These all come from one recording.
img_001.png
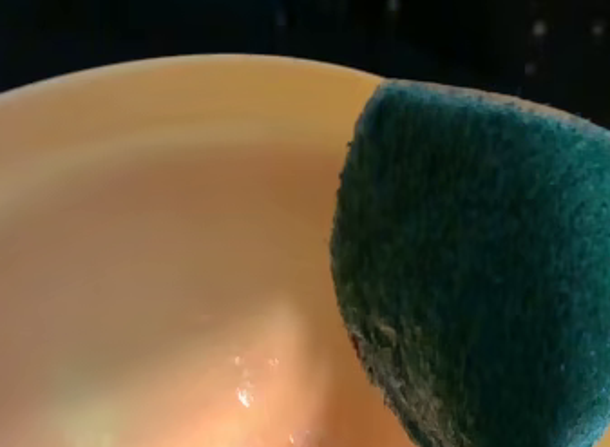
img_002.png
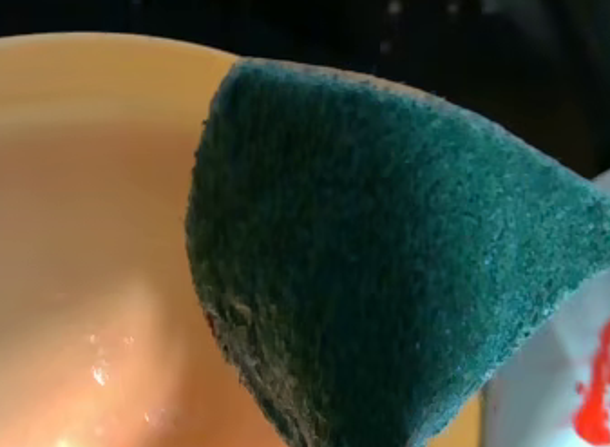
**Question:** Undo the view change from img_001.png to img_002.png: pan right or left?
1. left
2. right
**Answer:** 1. left

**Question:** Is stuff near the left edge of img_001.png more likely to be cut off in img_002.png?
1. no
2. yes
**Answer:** 2. yes

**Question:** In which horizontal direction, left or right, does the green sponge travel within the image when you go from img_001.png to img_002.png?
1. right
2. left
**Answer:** 2. left

